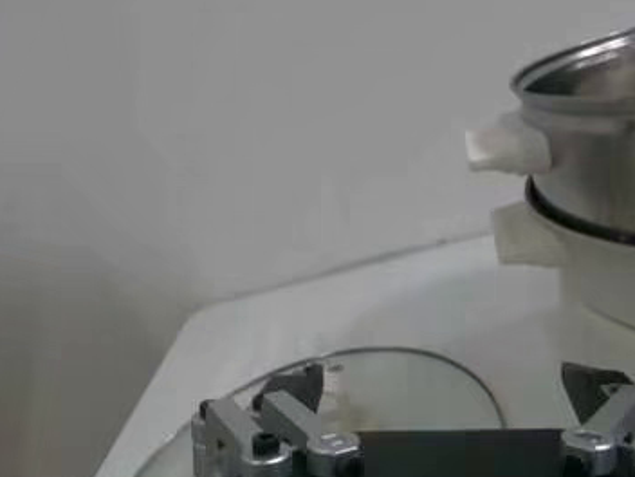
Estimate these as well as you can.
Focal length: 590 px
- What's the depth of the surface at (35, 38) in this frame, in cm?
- Looks like 66.9cm.
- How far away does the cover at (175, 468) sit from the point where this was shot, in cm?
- The depth is 47.0cm.
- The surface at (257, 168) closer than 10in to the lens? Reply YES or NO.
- NO
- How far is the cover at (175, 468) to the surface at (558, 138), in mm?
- About 368mm apart.
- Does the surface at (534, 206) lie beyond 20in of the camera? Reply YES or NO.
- NO
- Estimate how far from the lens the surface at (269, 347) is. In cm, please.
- The camera is 60.4cm from the surface at (269, 347).
